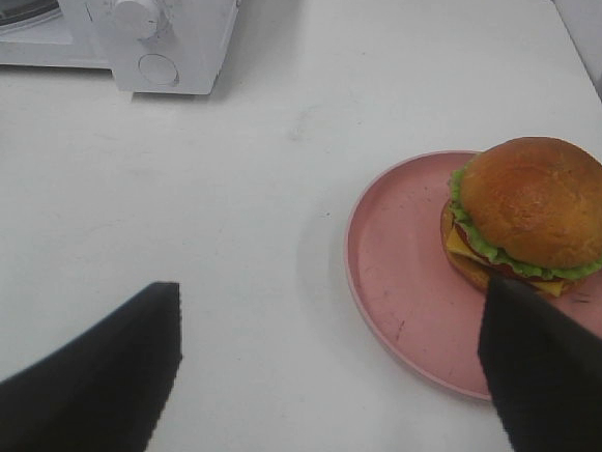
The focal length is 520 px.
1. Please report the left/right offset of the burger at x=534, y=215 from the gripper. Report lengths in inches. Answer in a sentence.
To be in line with the burger at x=534, y=215, the fingertips should slide 5.0 inches right.
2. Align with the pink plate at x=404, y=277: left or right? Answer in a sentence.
Relative to my fingers, the pink plate at x=404, y=277 is on my right.
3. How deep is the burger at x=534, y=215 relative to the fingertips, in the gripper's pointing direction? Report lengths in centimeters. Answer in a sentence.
The approach depth from the fingertips to the burger at x=534, y=215 is about 18.7 centimeters.
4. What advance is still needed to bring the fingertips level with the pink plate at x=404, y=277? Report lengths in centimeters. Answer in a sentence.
To be level with the pink plate at x=404, y=277, the gripper must still advance 23.9 centimeters.
